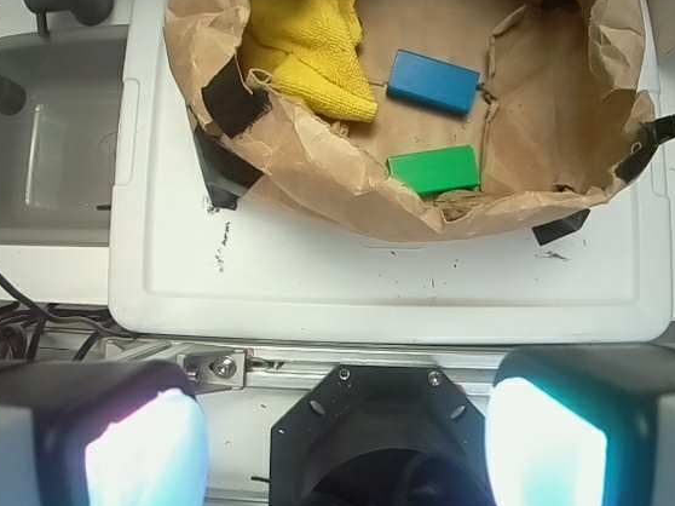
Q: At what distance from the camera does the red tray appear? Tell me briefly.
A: I don't see a red tray.
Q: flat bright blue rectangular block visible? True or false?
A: True.
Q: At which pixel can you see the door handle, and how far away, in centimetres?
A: This photo doesn't show any door handle.
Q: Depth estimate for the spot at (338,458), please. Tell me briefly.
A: The depth is 20.7 centimeters.
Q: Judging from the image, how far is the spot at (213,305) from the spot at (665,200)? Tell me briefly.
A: I'd say 34.5 centimeters.
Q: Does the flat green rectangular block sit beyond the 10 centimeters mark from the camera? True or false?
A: True.
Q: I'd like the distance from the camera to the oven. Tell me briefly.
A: I can't answer that: there isn't an oven in the photo.
